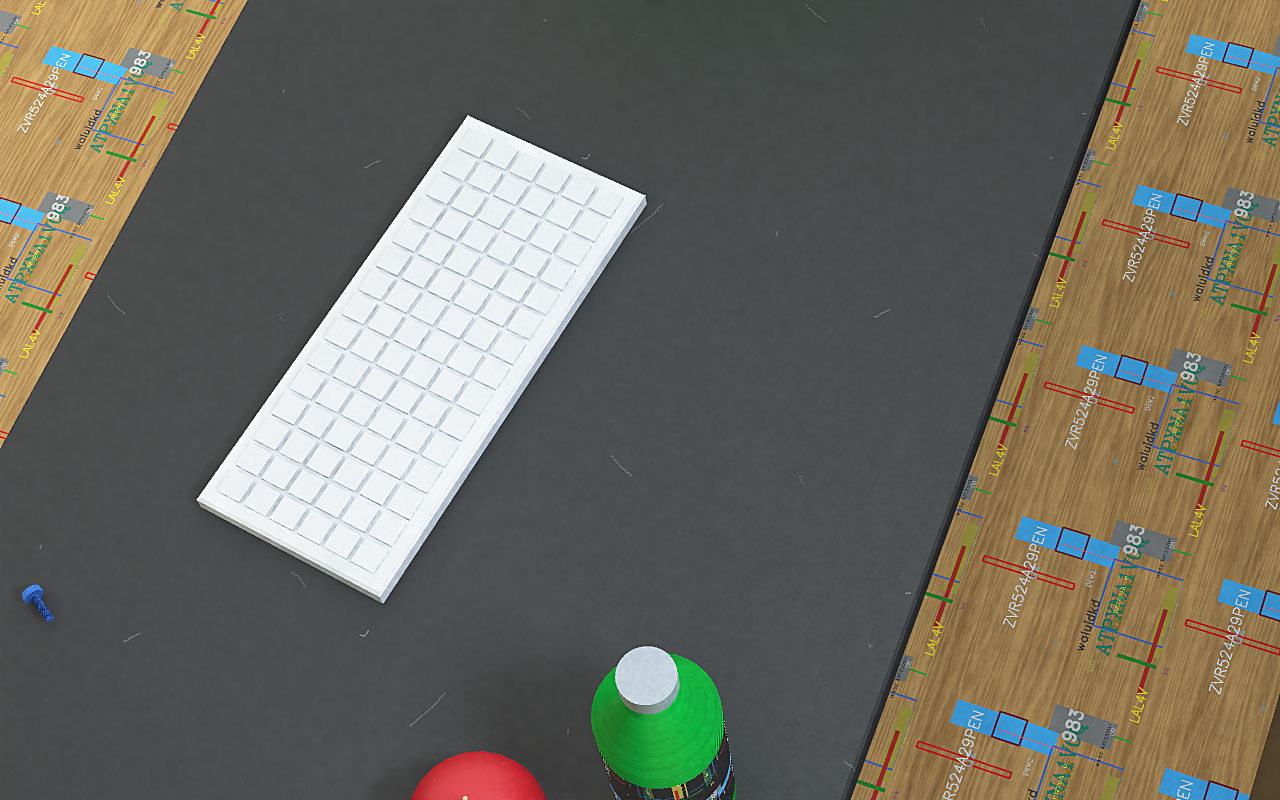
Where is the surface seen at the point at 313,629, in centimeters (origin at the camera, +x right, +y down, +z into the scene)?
(-18.7, 13.2, 137.3)

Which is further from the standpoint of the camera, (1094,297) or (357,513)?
(1094,297)

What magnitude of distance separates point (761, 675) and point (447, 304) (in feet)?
0.989

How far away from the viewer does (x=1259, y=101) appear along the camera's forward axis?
7.497 feet

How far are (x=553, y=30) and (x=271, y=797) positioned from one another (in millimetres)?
530

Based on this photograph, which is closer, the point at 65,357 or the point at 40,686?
the point at 40,686

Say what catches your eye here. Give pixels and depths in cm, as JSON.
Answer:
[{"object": "bottle", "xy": [662, 730], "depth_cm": 116.6}]

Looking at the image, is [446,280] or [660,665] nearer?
[660,665]

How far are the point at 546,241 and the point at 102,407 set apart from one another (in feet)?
0.943

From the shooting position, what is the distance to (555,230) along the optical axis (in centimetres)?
145.9

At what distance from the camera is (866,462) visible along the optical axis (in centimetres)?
138.8

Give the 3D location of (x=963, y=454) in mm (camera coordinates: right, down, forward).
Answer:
(187, 32, 1385)

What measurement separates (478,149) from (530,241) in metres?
0.076

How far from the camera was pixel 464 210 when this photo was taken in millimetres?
1472

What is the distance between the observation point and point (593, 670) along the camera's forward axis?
1.346m

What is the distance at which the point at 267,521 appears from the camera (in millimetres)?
1391

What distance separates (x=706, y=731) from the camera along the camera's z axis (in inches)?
46.56

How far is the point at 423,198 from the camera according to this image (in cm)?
147.8
